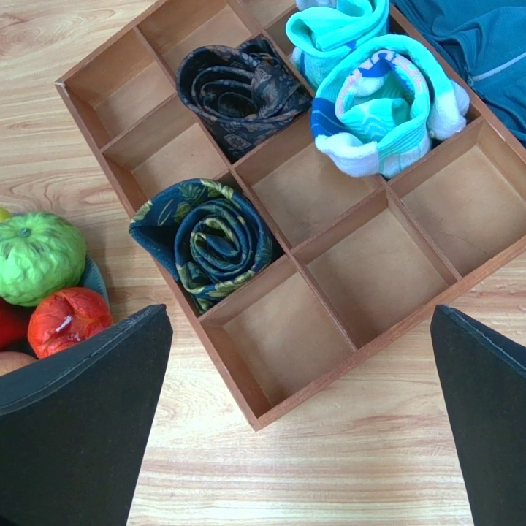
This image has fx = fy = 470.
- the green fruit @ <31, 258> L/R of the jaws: left
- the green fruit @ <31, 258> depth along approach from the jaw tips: 0.136 m
